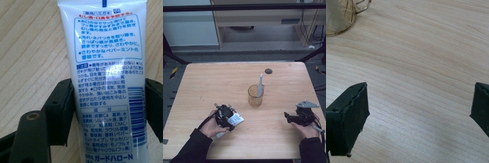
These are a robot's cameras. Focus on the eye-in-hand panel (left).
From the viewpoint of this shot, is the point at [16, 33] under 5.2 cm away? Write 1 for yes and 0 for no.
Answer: 0
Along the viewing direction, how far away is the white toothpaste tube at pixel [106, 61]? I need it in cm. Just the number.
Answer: 8.3
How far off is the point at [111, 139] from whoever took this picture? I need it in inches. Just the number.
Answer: 2.9
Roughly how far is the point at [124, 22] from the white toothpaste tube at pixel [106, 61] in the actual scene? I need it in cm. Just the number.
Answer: 3.0
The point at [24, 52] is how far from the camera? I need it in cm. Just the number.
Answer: 11.0
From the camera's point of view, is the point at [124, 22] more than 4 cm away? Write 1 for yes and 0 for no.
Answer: 1
